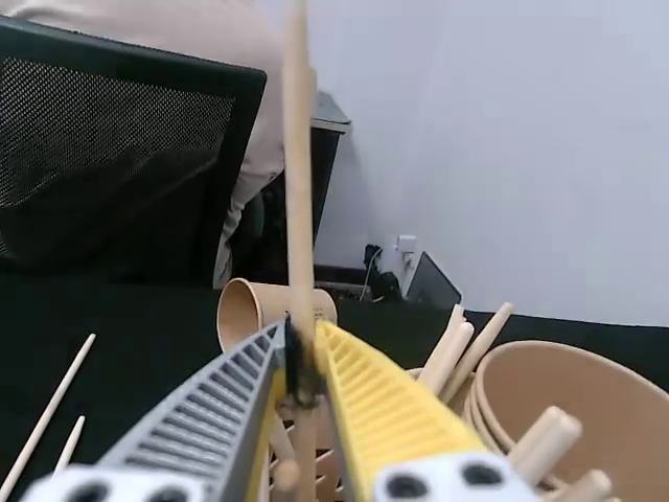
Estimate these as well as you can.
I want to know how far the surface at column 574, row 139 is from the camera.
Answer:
about 864 mm
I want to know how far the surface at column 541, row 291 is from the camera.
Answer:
about 922 mm
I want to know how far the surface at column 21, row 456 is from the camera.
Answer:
about 290 mm
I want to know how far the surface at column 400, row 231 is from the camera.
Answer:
about 1468 mm
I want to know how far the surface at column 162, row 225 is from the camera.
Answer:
about 652 mm
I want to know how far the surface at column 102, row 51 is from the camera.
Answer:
about 464 mm
